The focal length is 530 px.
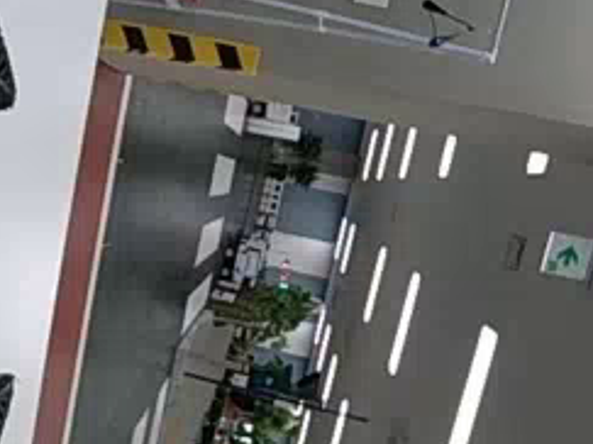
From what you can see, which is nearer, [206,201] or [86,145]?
[86,145]

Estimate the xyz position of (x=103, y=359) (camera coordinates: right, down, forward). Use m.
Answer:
(-1.362, 0.976, 3.559)

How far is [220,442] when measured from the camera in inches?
375.88

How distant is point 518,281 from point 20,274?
12.898ft

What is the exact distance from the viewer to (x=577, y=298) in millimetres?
3164

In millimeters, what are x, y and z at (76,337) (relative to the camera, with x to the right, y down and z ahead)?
(-1298, 686, 2960)

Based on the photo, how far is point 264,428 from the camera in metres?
9.87

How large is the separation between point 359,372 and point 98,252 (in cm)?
598.3

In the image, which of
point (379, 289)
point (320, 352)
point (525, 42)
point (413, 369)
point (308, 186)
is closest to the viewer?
point (525, 42)

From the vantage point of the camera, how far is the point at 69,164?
523 mm

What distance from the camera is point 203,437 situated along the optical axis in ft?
31.25

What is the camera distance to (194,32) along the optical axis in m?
2.00

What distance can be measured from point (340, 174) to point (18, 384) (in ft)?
43.95

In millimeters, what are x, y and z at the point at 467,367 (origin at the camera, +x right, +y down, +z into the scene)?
(1355, 1176, 4435)

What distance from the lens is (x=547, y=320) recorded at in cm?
342.7

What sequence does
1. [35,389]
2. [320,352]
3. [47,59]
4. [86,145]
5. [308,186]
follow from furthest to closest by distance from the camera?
[308,186] → [320,352] → [86,145] → [35,389] → [47,59]

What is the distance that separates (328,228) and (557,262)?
11.00 m

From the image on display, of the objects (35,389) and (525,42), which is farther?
(525,42)

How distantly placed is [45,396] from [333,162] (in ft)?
37.68

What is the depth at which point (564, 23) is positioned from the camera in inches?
78.83

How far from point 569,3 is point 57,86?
2.02 meters

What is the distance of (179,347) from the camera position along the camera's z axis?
6.45m

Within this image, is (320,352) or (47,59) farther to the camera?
(320,352)
